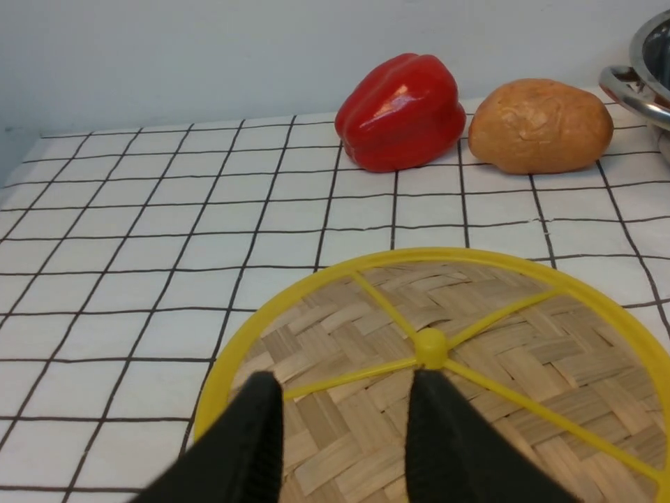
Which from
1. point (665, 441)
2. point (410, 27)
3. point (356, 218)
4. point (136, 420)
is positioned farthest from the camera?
point (410, 27)

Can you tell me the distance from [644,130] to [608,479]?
0.328 metres

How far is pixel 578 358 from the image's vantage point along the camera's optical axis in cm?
28.9

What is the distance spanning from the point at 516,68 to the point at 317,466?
1.345 ft

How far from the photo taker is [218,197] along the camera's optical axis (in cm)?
46.7

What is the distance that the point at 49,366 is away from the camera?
34.3 centimetres

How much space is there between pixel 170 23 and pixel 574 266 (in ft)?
1.227

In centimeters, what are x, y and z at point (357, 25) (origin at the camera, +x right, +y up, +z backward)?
(1.9, 18.6, -52.4)

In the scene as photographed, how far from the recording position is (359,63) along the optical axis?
0.543 metres

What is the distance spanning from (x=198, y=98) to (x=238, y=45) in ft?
0.205

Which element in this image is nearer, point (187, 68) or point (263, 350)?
point (263, 350)

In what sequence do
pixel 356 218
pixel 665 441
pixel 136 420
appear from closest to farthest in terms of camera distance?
pixel 665 441
pixel 136 420
pixel 356 218

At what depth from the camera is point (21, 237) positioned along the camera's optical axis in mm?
448

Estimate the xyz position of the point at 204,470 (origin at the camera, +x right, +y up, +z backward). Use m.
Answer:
(-0.017, -0.028, -0.080)

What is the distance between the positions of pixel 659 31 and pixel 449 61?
0.523 feet

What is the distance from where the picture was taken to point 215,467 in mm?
81

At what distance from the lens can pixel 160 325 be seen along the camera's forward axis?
14.24 inches

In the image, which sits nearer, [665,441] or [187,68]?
[665,441]

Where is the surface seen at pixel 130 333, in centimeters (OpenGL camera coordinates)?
(-11.6, -4.7, -35.7)

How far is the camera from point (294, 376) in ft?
0.979

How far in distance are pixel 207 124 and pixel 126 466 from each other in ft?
1.165

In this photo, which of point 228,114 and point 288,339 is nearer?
point 288,339

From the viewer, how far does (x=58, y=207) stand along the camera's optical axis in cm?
47.8
